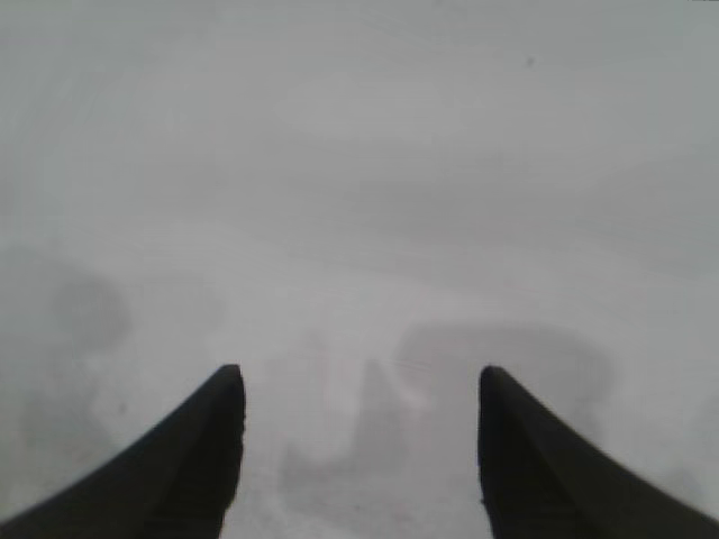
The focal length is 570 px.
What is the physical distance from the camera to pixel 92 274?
329mm

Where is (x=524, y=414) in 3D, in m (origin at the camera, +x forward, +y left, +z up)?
(0.099, -0.028, -0.027)

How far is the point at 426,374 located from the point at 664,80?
18.1 cm

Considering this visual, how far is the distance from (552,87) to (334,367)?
0.584ft

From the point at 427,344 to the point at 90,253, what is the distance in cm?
20.3

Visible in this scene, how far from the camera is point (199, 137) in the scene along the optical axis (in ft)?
1.115

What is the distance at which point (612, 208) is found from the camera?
26.5 centimetres

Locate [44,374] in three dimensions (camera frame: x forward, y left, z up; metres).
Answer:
(0.317, 0.173, -0.064)

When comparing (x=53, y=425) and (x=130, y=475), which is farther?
(x=53, y=425)

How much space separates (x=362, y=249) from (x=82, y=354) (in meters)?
0.163

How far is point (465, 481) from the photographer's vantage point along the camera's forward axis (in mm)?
247

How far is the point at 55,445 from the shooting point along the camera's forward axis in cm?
29.2

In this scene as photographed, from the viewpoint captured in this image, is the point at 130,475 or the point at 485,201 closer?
the point at 130,475

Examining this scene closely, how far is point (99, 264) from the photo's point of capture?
330mm

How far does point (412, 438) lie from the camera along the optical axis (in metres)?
0.258

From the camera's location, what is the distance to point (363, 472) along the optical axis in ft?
0.852

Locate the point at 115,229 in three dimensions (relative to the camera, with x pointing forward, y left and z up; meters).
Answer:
(0.335, 0.142, 0.016)

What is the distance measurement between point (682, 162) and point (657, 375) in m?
0.098

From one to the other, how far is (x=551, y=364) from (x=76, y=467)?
0.233m

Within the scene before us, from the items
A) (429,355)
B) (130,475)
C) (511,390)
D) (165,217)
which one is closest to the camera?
(130,475)

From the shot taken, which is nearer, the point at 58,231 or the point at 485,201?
the point at 485,201

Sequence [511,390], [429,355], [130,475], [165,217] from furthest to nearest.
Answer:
[165,217] > [429,355] > [511,390] > [130,475]

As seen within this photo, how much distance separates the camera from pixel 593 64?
290mm
